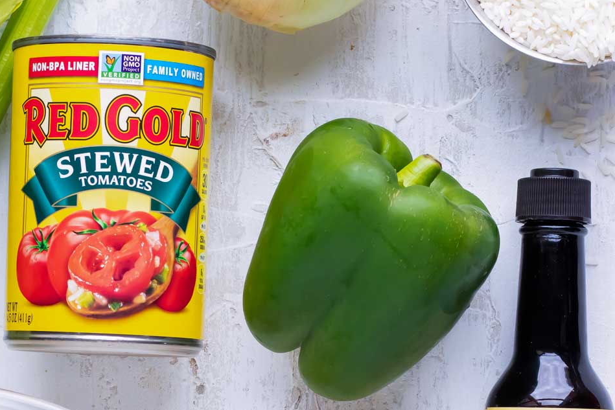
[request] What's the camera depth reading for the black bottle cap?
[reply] 61.6 centimetres
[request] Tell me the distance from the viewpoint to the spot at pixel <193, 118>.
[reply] 60.3 centimetres
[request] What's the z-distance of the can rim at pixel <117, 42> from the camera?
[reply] 58.9 centimetres
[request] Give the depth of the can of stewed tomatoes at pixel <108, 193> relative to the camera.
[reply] 59.7 centimetres
